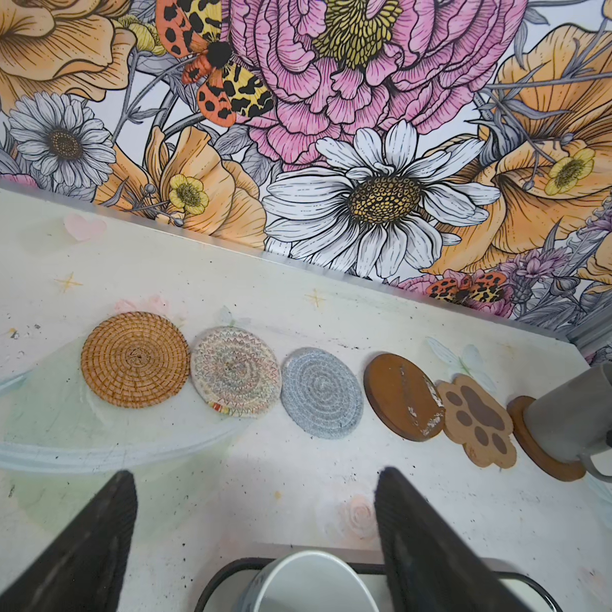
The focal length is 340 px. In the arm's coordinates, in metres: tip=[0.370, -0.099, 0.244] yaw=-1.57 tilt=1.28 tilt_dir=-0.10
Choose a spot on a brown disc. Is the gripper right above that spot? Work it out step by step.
Brown disc: pixel (136, 349)
Where the gripper would land: (151, 604)
Gap right in the image ≈ -0.056 m
Gap up in the image ≈ 0.192 m
Image right, in the arm's axes = (cos(yaw), sin(yaw)) = (cos(-1.57), sin(-1.57)) = (0.001, -1.000)
Image up, in the arm's axes = (-sin(yaw), cos(yaw)) = (1.000, 0.001)
Move = gap right * image right + gap up * image up = -0.056 * (0.001, -1.000) + 0.192 * (1.000, 0.001) = (0.192, 0.056) m
Goal = tip + move = (0.370, -0.099) + (0.192, 0.056) = (0.562, -0.043) m
Length of the move = sqrt(0.192^2 + 0.056^2) = 0.200 m
Lined up (within 0.02 m)? 0.200 >= 0.02, so no
